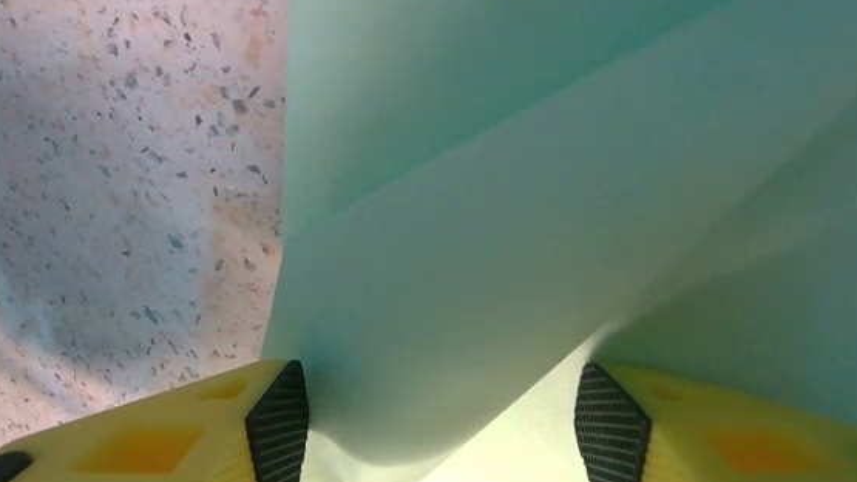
in-plane offset from the gripper's centerline to the paper seen at (528,98)	0.01 m right and 0.04 m up.
the paper seen at (528,98) camera distance	0.08 m.
